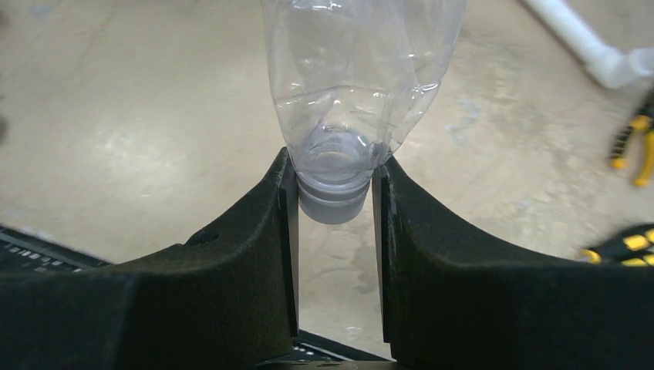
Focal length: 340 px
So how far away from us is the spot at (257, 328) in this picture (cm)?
I'd say 6.7 centimetres.
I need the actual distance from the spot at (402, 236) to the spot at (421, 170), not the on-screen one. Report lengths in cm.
I'd say 35.6 centimetres.
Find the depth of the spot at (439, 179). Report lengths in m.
The depth is 0.416 metres.
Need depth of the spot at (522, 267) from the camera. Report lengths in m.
Maybe 0.032 metres.
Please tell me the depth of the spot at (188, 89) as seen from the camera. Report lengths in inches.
I'd say 14.6 inches.
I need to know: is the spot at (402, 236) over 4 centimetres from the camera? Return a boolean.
True
